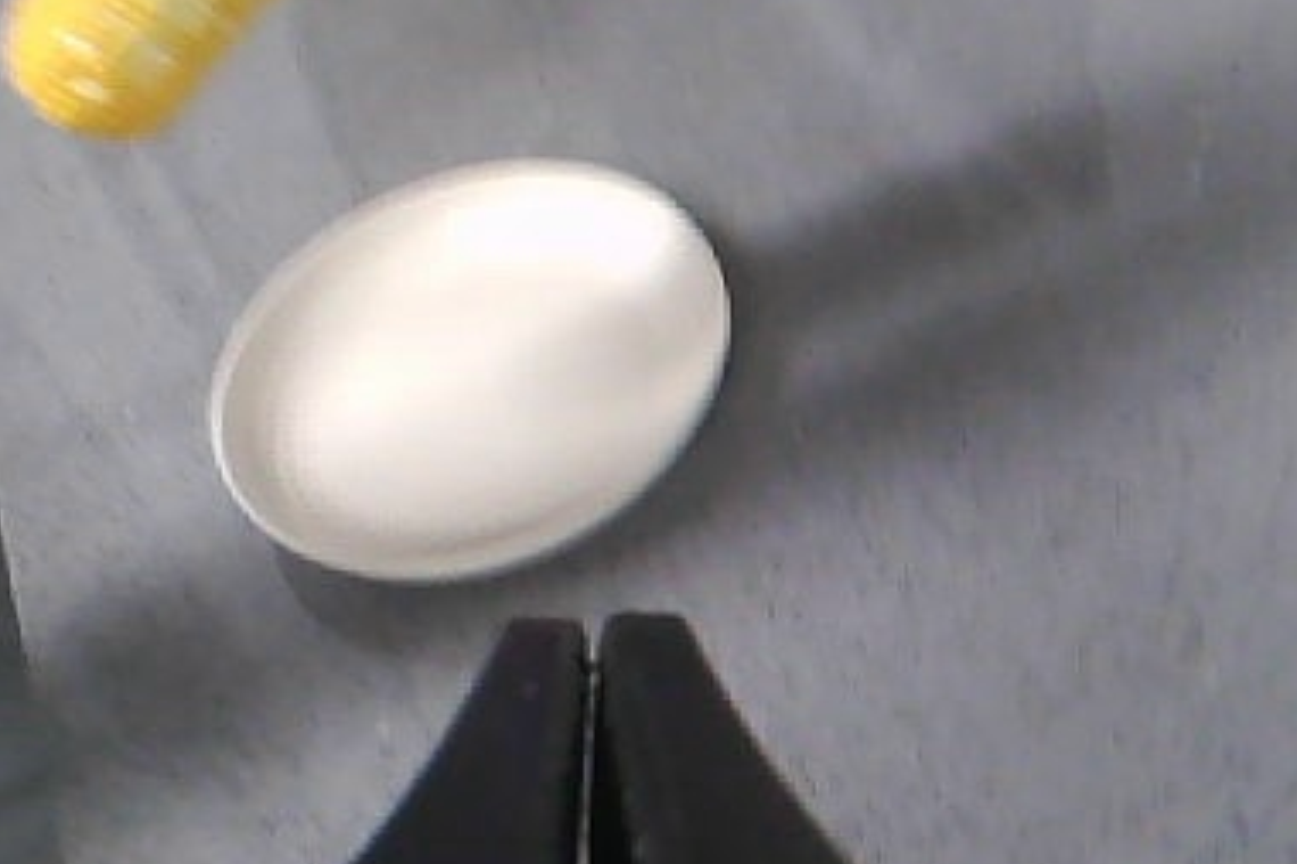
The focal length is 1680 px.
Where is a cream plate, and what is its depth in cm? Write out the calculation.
Position in the image: (482, 356)
Opposite edges: (234, 489), (710, 251)
Apparent span = √((710 - 234)² + (489 - 251)²) = 532 px
Physical span ≈ 19.4 cm
Depth = focal length · physical span / apparent span = 1680 · 19.4 / 532 = 61.3 cm
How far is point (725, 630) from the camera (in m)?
0.540
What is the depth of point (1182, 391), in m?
0.571
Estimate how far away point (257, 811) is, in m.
0.528
